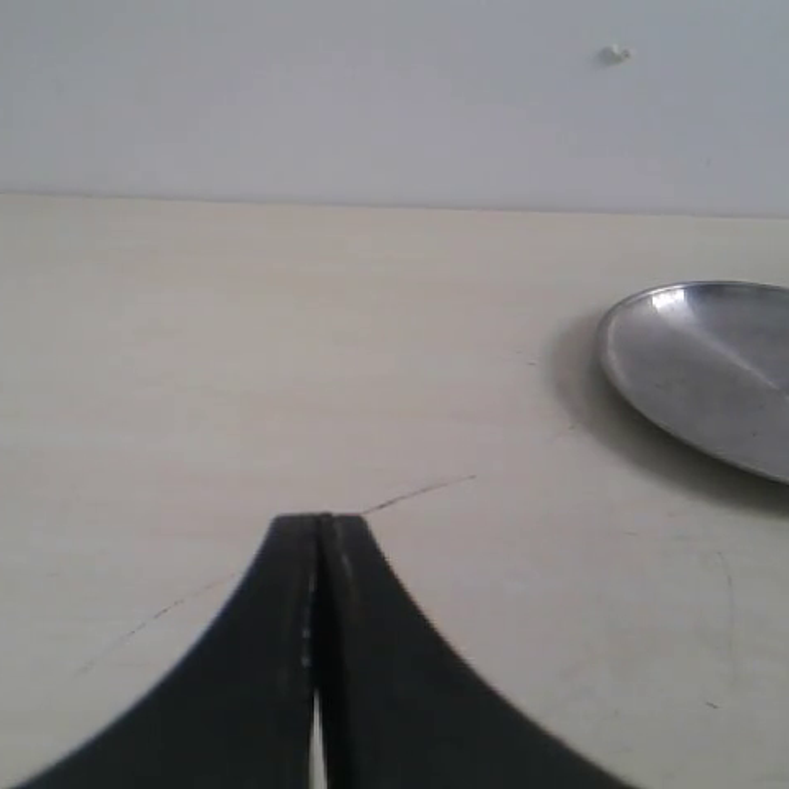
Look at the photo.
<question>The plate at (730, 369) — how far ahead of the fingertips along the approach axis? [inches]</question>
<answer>13.4 inches.</answer>
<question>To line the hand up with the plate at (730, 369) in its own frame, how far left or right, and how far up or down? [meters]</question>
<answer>0.238 meters right, then 0.100 meters down.</answer>
